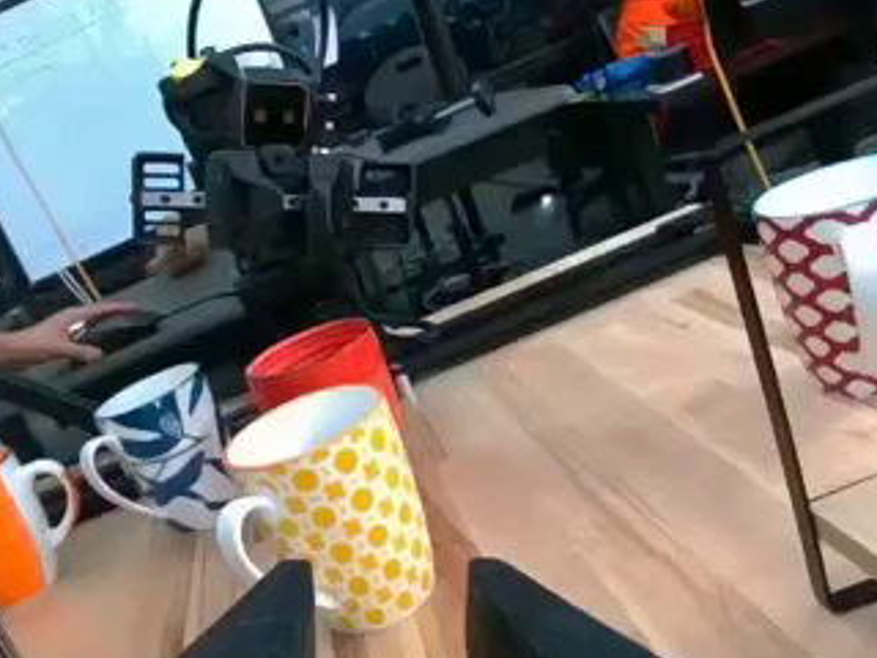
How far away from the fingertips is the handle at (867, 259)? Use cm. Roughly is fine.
about 40 centimeters
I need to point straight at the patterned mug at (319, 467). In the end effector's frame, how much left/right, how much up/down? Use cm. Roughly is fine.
left by 1 centimeter and down by 10 centimeters
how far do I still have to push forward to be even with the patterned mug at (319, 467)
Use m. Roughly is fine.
about 0.28 meters
